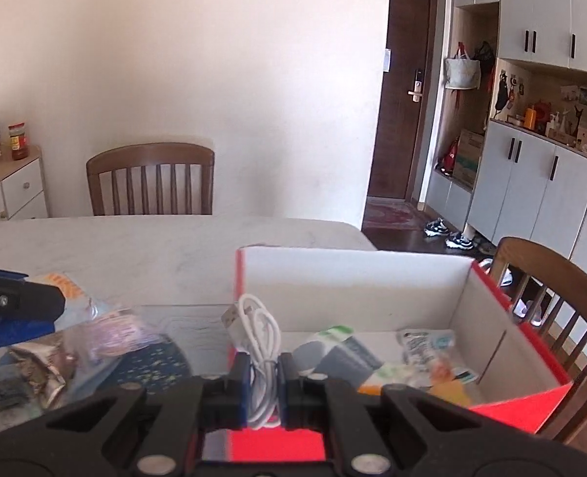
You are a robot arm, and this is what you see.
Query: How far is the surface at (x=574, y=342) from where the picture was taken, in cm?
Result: Close to 141.9cm.
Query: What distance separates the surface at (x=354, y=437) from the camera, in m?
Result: 0.063m.
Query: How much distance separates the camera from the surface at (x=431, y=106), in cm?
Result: I'd estimate 283.0cm.
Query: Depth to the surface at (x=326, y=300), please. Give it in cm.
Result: Roughly 40.4cm.
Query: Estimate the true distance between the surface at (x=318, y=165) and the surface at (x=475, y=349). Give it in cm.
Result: Somewhere around 108.3cm.
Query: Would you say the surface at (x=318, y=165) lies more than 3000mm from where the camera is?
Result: no
